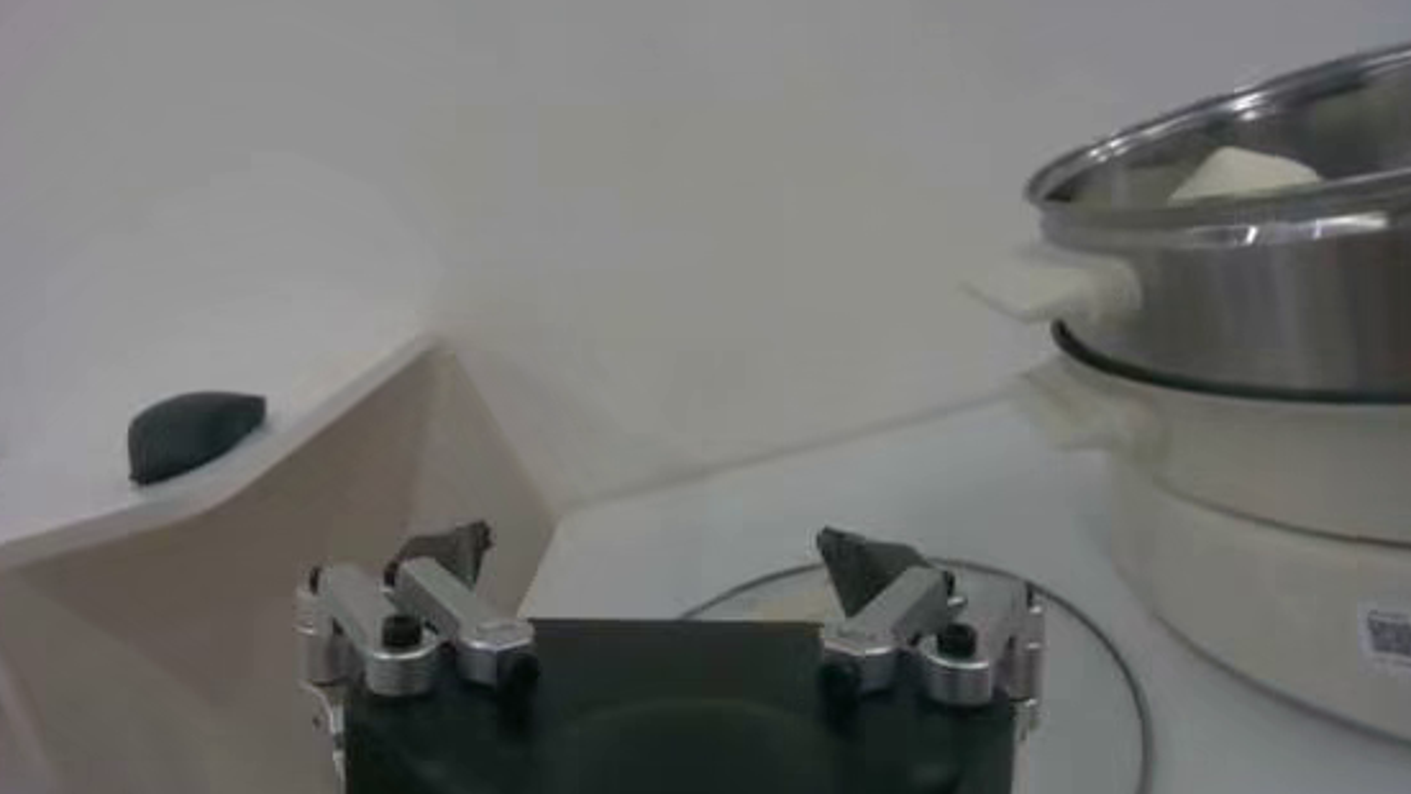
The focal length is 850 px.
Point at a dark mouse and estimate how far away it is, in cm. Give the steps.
Pixel: (190, 426)
Edge pixels: (128, 451), (264, 406)
Span in the image = √((264 − 128)² + (451 − 406)²) = 143 px
Physical span ≈ 8.8 cm
Distance = focal length × physical span / span in the image = 850 × 8.8 / 143 = 52.3 cm
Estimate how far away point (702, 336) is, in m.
0.743
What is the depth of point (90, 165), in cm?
79.3
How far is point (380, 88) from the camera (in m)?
0.730
